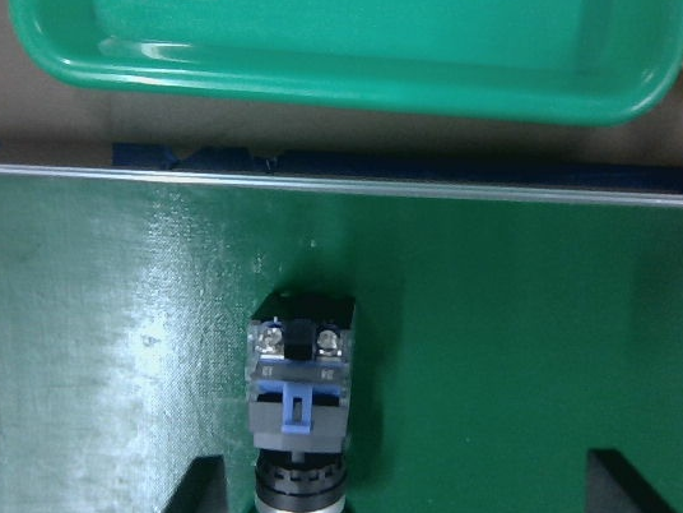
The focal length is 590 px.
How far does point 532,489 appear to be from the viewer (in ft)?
0.68

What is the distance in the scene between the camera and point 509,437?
0.667 feet

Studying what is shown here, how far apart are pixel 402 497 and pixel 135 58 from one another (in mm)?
194

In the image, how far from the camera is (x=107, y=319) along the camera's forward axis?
8.02 inches

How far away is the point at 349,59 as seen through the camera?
0.24m

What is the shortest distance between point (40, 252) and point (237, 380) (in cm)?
7.9

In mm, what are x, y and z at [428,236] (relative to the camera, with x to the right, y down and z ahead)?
(28, -6, 189)

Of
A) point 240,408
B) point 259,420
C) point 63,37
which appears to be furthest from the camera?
point 63,37

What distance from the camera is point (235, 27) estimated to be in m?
0.24

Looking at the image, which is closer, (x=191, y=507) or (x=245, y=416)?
(x=191, y=507)

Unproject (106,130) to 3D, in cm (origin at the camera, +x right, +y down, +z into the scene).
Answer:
(-10.1, -5.4, 25.5)

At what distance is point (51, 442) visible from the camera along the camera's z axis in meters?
0.21

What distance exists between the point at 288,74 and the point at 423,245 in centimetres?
8.7

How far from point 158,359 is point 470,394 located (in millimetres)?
108

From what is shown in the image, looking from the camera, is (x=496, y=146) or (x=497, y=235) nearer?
(x=497, y=235)

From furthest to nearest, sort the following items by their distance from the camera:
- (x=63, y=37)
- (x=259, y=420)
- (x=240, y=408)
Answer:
(x=63, y=37) → (x=240, y=408) → (x=259, y=420)

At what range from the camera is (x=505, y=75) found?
0.757 feet

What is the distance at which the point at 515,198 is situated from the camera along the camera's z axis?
18.4cm

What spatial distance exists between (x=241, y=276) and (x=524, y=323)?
9.5cm

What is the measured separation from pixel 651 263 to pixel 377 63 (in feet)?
0.42

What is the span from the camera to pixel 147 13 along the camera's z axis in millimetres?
241

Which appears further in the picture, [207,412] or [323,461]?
[207,412]

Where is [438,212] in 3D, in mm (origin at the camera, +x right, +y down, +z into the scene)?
(31, -14, 187)
